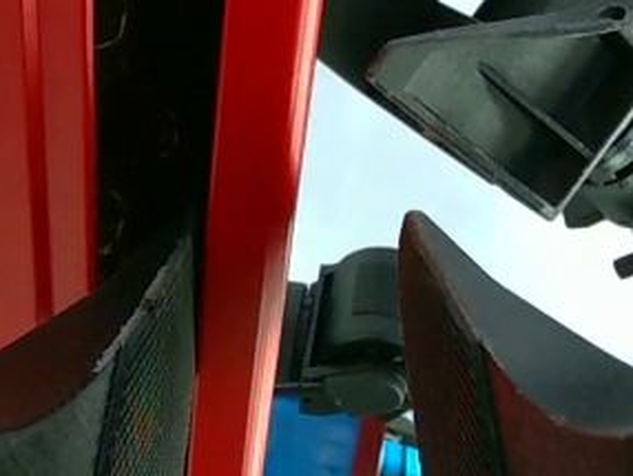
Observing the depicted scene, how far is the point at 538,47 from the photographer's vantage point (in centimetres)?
25.9

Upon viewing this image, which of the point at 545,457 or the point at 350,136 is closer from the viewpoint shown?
the point at 545,457

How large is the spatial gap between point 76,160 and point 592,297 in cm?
80.1

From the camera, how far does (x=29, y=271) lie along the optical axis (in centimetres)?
13.6

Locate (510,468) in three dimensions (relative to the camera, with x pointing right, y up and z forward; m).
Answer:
(0.014, -0.017, 0.066)

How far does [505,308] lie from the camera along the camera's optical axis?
0.100 meters

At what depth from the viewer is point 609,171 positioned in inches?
13.90

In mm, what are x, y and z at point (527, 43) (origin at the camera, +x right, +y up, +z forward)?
(64, 59, 257)

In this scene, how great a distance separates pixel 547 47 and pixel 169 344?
0.196 m

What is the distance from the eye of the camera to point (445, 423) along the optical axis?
9.8 centimetres

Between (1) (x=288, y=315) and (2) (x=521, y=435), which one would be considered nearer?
(2) (x=521, y=435)

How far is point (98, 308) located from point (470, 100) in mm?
179

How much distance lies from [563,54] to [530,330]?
0.623 ft

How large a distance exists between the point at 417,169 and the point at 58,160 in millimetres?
700

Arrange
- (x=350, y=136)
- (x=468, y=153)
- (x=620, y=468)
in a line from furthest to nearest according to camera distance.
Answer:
(x=350, y=136)
(x=468, y=153)
(x=620, y=468)

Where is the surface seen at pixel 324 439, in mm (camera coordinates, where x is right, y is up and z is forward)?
(10, -258, 1170)

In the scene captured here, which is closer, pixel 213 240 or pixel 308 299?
pixel 213 240

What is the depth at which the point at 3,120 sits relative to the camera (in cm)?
12.1

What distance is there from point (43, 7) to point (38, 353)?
0.160 ft

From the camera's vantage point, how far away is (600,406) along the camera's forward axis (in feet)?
0.232

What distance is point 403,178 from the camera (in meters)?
0.816

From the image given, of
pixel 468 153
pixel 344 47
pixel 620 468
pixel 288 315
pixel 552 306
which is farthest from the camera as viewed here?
pixel 552 306

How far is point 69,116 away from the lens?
0.120 metres
